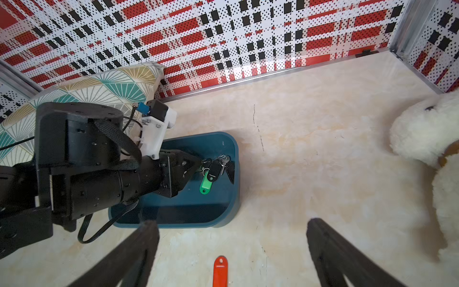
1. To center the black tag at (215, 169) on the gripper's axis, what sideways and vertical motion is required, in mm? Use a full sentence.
In the end effector's frame, pointing the fingers straight at the black tag at (215, 169) calls for a shift of 36 millimetres left and 118 millimetres down.
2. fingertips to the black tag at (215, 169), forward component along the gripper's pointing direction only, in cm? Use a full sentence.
For the fingertips to be even with the black tag at (215, 169), the arm must advance 22.1 centimetres.
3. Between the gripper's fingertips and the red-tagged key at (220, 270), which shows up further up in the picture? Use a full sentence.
The gripper's fingertips are further up in the picture.
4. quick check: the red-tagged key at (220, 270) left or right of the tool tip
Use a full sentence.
To grasp the red-tagged key at (220, 270), the jaws have to slide left.
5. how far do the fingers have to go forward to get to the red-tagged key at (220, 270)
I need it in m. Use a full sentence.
The approach-axis offset between the TCP and the red-tagged key at (220, 270) is 0.075 metres.
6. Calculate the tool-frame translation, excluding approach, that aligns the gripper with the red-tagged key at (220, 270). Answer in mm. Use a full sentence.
The sideways and vertical offset from the gripper's axis to the red-tagged key at (220, 270) is 18 millimetres left and 189 millimetres down.
